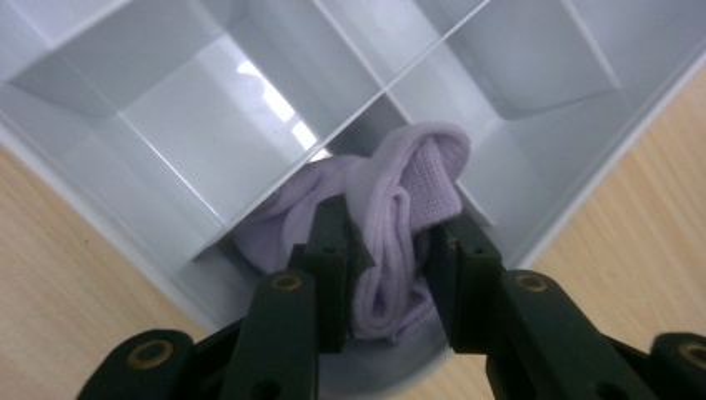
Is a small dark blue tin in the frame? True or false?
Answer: false
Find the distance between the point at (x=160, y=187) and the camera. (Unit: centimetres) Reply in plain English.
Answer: I'd say 13.7cm.
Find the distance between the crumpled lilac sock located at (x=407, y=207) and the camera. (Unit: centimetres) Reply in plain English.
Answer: 9.1cm or so.
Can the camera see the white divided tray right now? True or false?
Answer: true
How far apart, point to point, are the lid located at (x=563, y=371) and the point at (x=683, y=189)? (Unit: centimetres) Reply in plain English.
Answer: I can't see the lid here.
